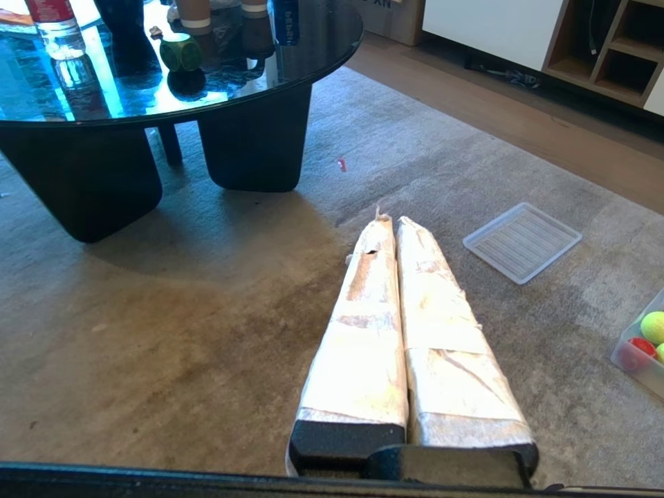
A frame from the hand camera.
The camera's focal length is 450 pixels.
> depth from camera for the point at (611, 446)
Tell me briefly.
The camera is 29.0 inches from the point at (611, 446).
> distance from camera to the point at (110, 311)? Tell me briefly.
I'd say 37.4 inches.
> Give me the direct distance from the point at (563, 210) to the point at (611, 446). Tell me briefly.
I'd say 26.4 inches.
> what depth is the point at (32, 157) at
Tell me briefly.
35.1 inches or so.
> Let me know the depth of the point at (510, 288). Tell me briefly.
Looks like 39.2 inches.
> At what distance from the camera does the point at (210, 320) appear? Tell me briefly.
36.7 inches or so.
> Less than 100 inches between the lens and the point at (563, 210)? Yes or no?
yes
